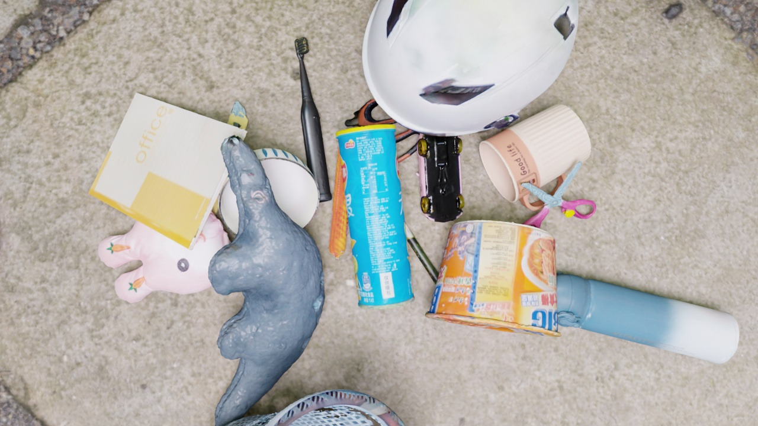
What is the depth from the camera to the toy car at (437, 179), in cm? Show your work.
Opposite edges: (438, 136), (442, 222)
Actual span across the view ≈ 10.8 cm
Span in pixels = √((442 - 438)² + (222 - 136)²) = 86 px
Focal length ≈ 540 px
Depth = focal length × actual span / span in pixels = 540 × 10.8 / 86 = 67.8 cm
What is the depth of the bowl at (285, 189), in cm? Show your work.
Opposite edges: (218, 200), (319, 200)
Actual span across the view ≈ 12.1 cm
Span in pixels = 319 - 218 = 101 px
Depth = focal length × actual span / span in pixels = 540 × 12.1 / 101 = 64.7 cm
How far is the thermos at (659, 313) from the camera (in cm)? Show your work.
Opposite edges: (557, 297), (738, 342)
Actual span across the view ≈ 22.6 cm
Span in pixels = √((738 - 557)² + (342 - 297)²) = 187 px
Depth = focal length × actual span / span in pixels = 540 × 22.6 / 187 = 65.3 cm
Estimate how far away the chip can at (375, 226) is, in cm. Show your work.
Opposite edges: (363, 126), (384, 307)
Actual span across the view ≈ 21.7 cm
Span in pixels = √((384 - 363)² + (307 - 126)²) = 182 px
Depth = focal length × actual span / span in pixels = 540 × 21.7 / 182 = 64.4 cm
